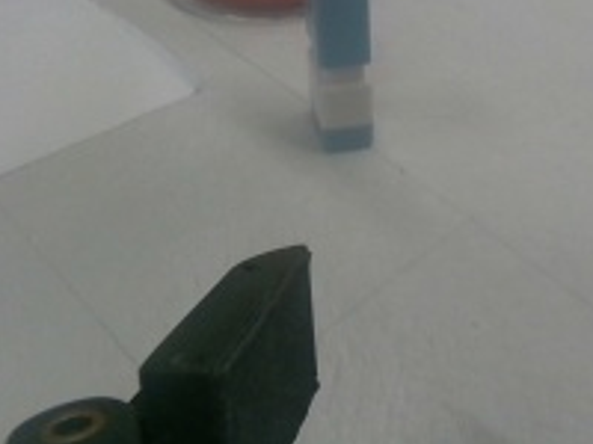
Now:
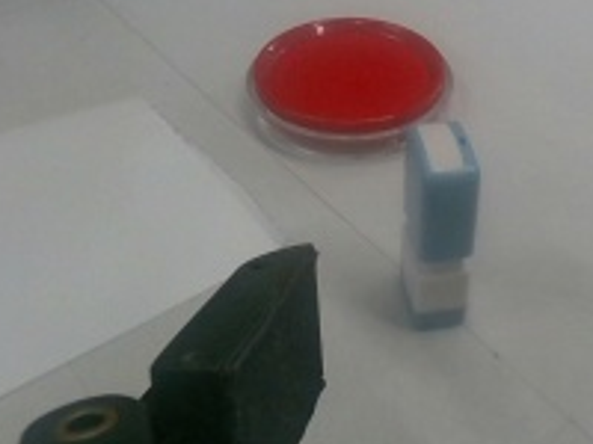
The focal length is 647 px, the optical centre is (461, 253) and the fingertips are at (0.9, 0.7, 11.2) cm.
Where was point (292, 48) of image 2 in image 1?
out of view
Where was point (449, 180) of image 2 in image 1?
out of view
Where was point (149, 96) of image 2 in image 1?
out of view
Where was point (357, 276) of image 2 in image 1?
[270, 112]
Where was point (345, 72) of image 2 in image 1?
out of view
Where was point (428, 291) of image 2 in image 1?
[331, 104]
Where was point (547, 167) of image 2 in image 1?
[457, 26]
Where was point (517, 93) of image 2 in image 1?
out of view
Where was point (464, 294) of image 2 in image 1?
[368, 111]
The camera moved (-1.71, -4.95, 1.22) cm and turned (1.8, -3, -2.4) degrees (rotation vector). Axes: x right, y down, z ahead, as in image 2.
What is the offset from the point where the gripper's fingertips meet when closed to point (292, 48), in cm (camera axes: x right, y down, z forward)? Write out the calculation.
In image 1: out of view, so can't triangulate
Estimated depth ≈ 26.3 cm
Right of the camera = (x − centre x) × depth / focal length = (292 − 461) × 26.3 / 647 = -6.9 cm
Down from the camera = (y − centre y) × depth / focal length = (48 − 253) × 26.3 / 647 = -8.3 cm
From the fingertips = (right, down, depth) − fingertips = (-6.9, -8.3, 26.3) − (0.9, 0.7, 11.2) = (-7.8, -9.0, 15.1) cm
Is that point where the fingertips would close? no
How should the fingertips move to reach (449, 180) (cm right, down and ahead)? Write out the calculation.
In image 1: out of view, so can't triangulate
Estimated depth ≈ 15.2 cm
Right of the camera = (x − centre x) × depth / focal length = (449 − 461) × 15.2 / 647 = -0.3 cm
Down from the camera = (y − centre y) × depth / focal length = (180 − 253) × 15.2 / 647 = -1.7 cm
From the fingertips = (right, down, depth) − fingertips = (-0.3, -1.7, 15.2) − (0.9, 0.7, 11.2) = (-1.2, -2.4, 4.0) cm
Is that point where the fingertips would close? no
